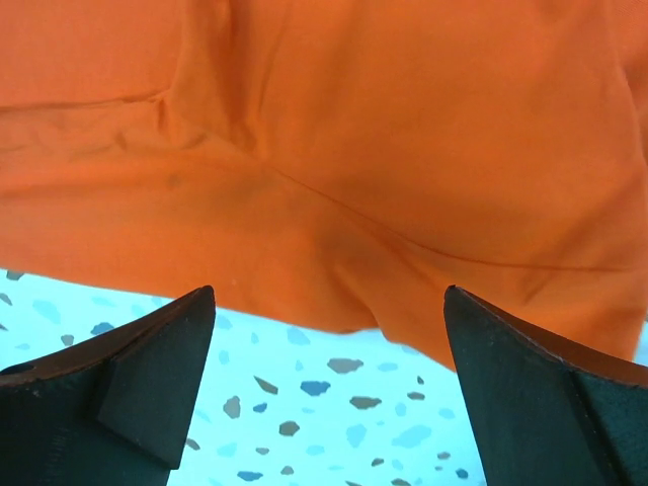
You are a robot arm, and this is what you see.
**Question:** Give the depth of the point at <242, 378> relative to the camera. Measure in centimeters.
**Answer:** about 24.8 centimeters

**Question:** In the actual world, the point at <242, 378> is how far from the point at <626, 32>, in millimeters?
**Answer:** about 254 millimeters

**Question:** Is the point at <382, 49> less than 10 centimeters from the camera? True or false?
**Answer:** false

